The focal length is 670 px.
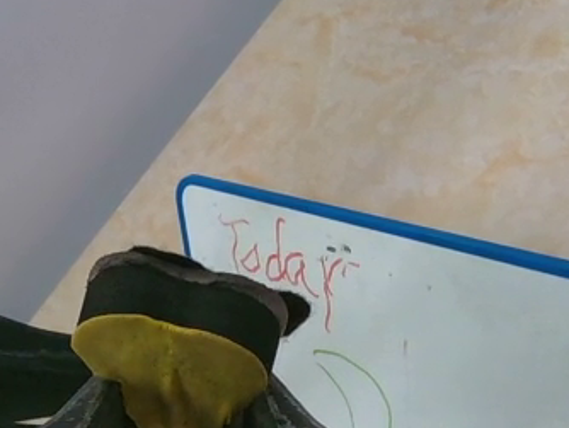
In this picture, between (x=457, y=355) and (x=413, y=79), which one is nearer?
(x=457, y=355)

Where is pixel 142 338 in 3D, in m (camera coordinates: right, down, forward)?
(-0.025, 0.022, 0.113)

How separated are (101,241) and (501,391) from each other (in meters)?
0.547

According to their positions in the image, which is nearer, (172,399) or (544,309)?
(172,399)

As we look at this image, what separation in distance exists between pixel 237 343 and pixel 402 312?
0.729ft

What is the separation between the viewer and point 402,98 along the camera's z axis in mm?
605

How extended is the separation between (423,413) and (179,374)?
24.3 cm

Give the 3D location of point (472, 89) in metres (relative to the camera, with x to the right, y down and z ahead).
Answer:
(0.148, -0.098, 0.567)

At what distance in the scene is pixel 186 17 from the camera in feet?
2.561

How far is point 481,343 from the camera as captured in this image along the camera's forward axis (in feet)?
0.967

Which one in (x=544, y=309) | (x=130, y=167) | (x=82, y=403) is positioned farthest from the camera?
(x=130, y=167)

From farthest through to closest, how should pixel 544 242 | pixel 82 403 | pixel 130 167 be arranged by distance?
1. pixel 130 167
2. pixel 544 242
3. pixel 82 403

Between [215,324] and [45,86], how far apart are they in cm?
66.5

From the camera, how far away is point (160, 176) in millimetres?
743

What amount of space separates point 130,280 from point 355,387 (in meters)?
0.271

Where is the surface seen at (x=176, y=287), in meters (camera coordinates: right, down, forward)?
(-0.019, 0.013, 0.114)

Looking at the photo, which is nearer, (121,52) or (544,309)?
(544,309)

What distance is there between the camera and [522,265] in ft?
0.887

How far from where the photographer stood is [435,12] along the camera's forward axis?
0.638 metres

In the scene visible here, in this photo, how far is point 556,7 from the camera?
22.30 inches

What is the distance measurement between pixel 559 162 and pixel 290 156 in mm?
241

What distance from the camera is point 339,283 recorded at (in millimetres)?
347

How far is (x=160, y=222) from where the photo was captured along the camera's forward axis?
70.1 centimetres
